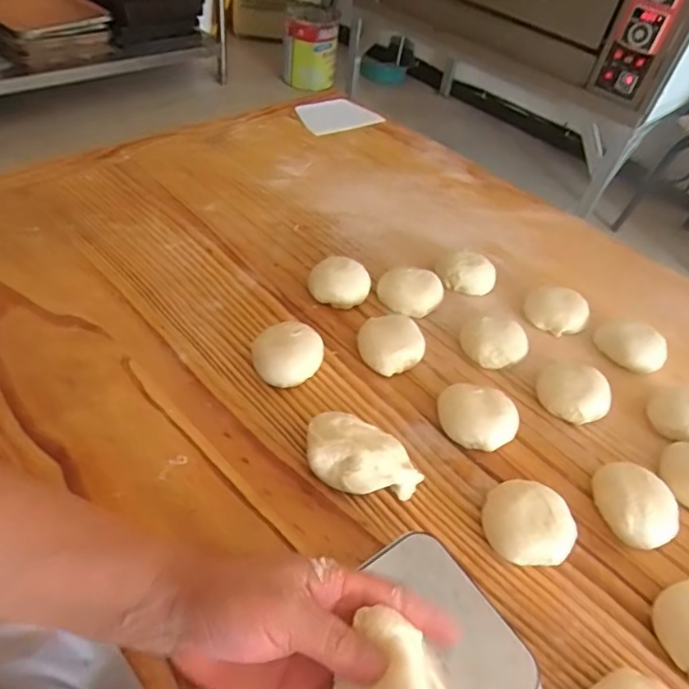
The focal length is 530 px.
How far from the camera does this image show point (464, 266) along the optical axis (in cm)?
62.0

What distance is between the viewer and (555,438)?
0.498 metres

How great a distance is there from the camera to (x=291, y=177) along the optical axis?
774 millimetres

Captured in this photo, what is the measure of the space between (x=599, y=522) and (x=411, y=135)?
673 millimetres

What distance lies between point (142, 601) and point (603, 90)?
1629 mm

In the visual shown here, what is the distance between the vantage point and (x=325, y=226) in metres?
0.703

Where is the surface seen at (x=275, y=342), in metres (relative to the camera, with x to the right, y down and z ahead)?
(-0.066, -0.003, 0.507)

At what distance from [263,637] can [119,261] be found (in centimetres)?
49.1

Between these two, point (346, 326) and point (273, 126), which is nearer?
point (346, 326)

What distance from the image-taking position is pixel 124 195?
0.696 meters

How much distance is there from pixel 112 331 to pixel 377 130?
58.5 cm

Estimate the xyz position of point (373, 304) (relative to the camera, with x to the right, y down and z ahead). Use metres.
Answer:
(0.032, -0.046, 0.600)

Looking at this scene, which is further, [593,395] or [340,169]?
[340,169]

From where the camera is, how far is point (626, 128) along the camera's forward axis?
1.422 m

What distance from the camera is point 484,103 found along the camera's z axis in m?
2.458

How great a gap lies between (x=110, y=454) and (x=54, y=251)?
303 millimetres

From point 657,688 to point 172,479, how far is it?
1.210 feet

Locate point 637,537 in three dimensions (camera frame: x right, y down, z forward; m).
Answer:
(0.234, 0.154, 0.430)

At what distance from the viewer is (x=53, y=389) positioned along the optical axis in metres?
0.479

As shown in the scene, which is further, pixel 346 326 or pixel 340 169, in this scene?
pixel 340 169

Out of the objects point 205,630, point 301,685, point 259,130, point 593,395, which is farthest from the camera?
point 259,130

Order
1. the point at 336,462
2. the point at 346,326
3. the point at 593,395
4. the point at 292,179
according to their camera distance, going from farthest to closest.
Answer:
the point at 292,179 → the point at 346,326 → the point at 593,395 → the point at 336,462

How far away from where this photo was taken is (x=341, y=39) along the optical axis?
2.510m
